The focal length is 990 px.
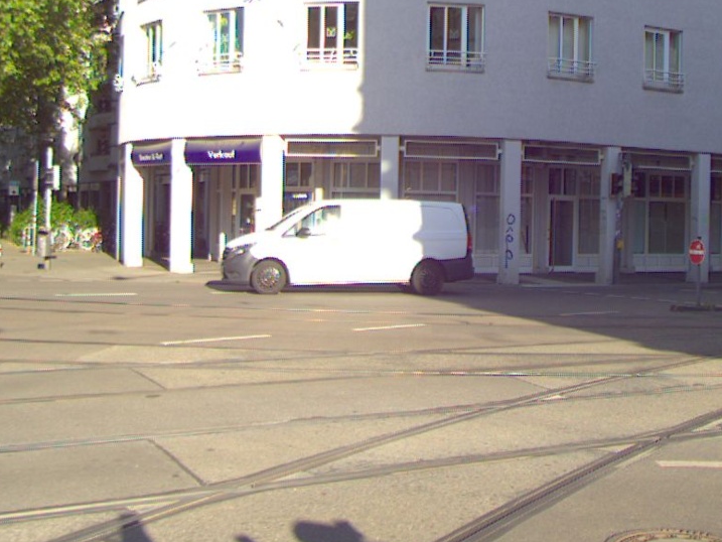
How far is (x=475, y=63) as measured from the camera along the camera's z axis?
23.9 m

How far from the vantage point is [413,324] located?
9.50 meters

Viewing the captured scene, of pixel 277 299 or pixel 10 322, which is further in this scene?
pixel 277 299

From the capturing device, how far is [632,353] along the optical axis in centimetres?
830

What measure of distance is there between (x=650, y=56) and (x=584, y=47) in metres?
2.23

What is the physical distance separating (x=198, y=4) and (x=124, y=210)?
21.1 ft

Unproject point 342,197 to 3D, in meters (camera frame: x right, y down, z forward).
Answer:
(-0.35, -1.42, 19.89)

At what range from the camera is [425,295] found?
41.9 feet

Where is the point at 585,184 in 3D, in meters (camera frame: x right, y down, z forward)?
(6.81, -2.53, 29.77)

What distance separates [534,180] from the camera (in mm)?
28113

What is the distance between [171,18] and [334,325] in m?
19.0

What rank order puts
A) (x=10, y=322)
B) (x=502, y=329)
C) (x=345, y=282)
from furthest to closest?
(x=345, y=282) → (x=502, y=329) → (x=10, y=322)

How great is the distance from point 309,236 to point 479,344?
37.5 ft

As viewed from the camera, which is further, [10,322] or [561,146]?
[561,146]

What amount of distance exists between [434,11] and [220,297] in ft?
50.4

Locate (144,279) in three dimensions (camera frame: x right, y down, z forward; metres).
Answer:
(-2.73, 0.09, 12.67)

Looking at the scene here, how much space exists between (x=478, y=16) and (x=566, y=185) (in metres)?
6.85

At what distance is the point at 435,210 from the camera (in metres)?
20.0

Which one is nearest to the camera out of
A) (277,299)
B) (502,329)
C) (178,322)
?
(178,322)

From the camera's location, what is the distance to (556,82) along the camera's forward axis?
80.6 feet

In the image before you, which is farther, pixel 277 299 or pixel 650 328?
pixel 277 299

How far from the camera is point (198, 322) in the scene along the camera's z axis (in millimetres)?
8798

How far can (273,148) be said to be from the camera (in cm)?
2459
